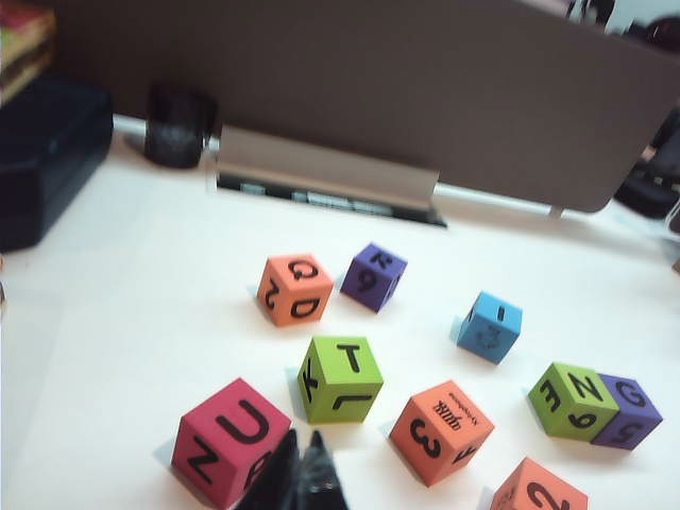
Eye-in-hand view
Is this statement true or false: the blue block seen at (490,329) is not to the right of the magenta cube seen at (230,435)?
False.

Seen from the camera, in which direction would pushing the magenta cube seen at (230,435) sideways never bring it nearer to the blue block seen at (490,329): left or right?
Left.

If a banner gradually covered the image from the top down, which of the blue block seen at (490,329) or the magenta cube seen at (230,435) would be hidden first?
The blue block.

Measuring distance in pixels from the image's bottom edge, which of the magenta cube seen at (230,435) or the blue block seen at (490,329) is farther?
The blue block.

